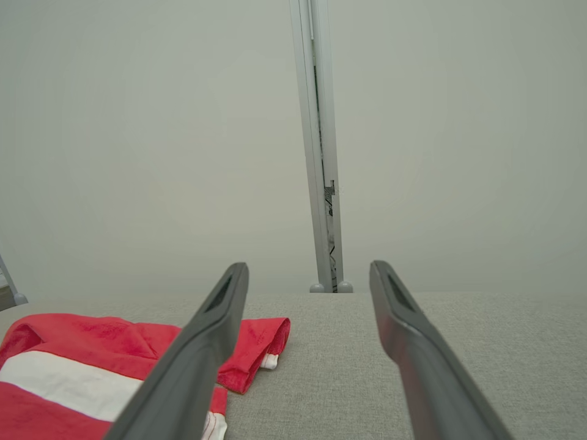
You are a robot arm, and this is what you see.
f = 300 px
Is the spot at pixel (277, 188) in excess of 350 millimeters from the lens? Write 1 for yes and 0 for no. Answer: 1
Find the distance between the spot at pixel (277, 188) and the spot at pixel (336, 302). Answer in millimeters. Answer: I'd say 350 millimeters.
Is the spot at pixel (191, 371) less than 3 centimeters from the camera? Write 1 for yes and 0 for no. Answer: 0
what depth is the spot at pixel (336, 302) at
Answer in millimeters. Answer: Roughly 437 millimeters from the viewpoint.
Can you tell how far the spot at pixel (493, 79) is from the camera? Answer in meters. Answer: Around 0.571 meters.
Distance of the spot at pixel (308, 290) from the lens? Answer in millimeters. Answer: 767 millimeters from the camera.
